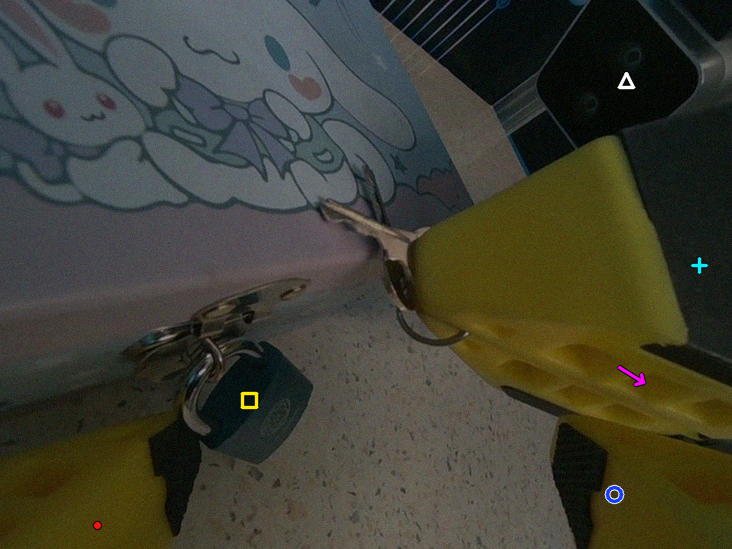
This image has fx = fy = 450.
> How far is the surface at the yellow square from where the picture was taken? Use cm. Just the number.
9.4
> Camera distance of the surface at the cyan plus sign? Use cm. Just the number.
6.3
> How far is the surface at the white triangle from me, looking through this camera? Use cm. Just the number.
13.1
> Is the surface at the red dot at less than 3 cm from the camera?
no
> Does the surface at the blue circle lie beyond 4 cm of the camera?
yes
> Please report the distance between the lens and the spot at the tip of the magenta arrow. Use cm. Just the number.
7.3
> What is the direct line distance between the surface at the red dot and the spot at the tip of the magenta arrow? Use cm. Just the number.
8.6
